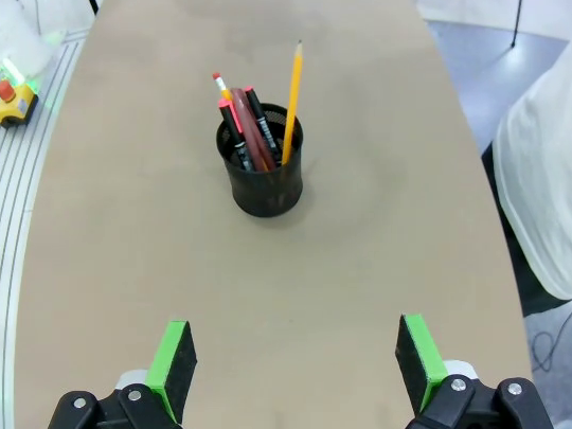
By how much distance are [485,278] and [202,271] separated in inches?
12.46

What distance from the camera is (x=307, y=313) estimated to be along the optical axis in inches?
15.17

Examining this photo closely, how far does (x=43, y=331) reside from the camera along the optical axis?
0.377 m

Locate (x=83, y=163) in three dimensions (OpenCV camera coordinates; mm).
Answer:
(-277, -70, 473)

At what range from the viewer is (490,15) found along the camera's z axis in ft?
6.817

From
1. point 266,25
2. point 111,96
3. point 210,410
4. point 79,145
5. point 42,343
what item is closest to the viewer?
point 210,410

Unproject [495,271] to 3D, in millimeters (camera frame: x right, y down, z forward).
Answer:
(240, 66, 395)

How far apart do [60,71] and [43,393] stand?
724 mm

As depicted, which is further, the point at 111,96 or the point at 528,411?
the point at 111,96

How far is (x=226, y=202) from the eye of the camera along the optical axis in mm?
441

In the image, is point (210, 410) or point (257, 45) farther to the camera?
point (257, 45)

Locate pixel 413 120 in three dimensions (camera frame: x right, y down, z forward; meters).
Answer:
(0.171, -0.126, 0.486)

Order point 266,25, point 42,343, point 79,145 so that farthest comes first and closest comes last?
point 266,25 → point 79,145 → point 42,343

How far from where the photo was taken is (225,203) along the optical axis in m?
0.440

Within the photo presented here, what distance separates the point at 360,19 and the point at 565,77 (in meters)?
0.340

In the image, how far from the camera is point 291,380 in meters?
0.357

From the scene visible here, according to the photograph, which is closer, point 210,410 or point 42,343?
point 210,410

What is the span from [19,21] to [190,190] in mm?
637

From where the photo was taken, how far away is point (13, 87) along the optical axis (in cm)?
70.2

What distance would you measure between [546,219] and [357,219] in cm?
29.0

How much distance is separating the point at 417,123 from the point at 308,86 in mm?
158

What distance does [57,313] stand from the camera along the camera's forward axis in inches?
15.25

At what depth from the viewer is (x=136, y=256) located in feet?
1.361
